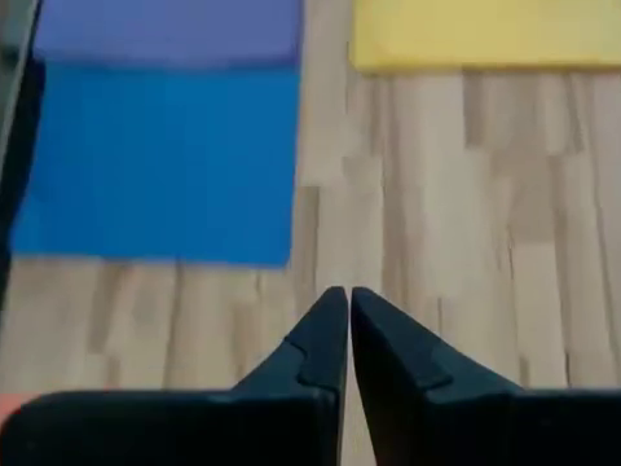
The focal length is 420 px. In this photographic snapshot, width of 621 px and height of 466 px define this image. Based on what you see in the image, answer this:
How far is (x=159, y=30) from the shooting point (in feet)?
1.724

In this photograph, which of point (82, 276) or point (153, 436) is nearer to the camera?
point (153, 436)

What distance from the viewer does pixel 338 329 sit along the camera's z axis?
0.256ft

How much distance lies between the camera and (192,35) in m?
0.521

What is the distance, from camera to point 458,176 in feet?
1.502

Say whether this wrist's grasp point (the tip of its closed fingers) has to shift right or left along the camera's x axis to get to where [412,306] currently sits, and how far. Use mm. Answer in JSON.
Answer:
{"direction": "right", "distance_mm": 94}

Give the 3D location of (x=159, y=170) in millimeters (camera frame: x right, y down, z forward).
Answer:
(-173, -72, 482)

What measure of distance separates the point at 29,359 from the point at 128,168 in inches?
9.08

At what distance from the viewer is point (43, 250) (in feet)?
1.537

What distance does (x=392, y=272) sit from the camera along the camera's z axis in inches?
17.28

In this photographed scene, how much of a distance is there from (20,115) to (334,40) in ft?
1.284

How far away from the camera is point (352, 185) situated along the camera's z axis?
0.463 meters

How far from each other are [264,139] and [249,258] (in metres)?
0.139

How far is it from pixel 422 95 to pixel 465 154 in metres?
0.086

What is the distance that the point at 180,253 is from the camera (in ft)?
1.501

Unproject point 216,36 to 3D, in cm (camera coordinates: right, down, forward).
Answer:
(-11.6, -24.2, 51.8)

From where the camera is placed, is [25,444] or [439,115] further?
[439,115]

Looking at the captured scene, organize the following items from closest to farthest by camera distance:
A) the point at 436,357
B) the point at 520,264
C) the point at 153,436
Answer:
the point at 153,436, the point at 436,357, the point at 520,264

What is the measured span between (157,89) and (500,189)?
0.414 m

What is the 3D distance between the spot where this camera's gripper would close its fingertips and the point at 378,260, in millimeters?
339

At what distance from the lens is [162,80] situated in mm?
509

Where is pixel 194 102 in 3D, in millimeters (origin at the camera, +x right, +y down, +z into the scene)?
(-138, -154, 500)

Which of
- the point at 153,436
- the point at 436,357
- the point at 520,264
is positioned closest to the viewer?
the point at 153,436

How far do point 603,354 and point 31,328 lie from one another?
59.4cm

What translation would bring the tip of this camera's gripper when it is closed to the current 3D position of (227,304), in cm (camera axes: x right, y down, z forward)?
(-9.9, 5.6, 33.3)

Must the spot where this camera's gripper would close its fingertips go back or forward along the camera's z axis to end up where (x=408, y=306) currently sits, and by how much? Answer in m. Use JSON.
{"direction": "forward", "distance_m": 0.321}

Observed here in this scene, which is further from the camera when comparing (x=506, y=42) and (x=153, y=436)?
(x=506, y=42)
